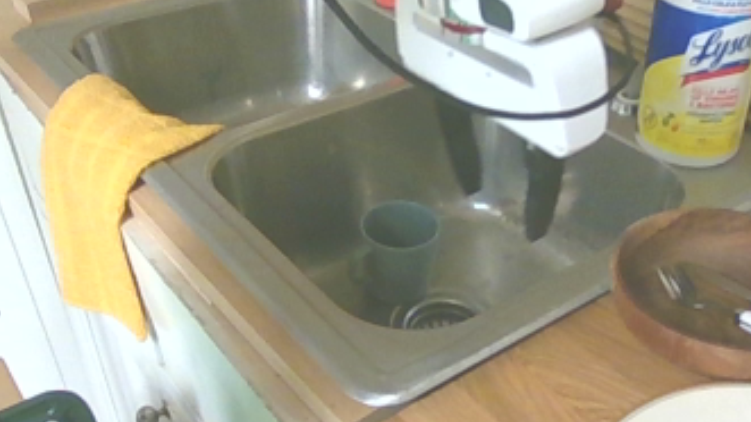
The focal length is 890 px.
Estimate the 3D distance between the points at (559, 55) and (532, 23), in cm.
2.8
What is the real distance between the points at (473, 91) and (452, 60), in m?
0.028
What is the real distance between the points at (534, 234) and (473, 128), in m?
0.101
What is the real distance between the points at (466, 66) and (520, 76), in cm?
6.0
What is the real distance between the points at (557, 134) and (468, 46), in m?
0.101
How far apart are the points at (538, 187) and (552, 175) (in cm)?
1.3
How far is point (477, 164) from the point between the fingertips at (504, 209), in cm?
4.6
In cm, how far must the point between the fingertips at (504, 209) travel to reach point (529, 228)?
4.9
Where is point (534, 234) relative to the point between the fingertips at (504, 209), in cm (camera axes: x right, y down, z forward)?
1.9, 2.0, -4.0
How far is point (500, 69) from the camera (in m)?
0.580
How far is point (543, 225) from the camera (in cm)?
65.2
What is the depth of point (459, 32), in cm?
58.0
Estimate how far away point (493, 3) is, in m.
0.527
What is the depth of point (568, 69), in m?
0.531
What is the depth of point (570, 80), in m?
0.534
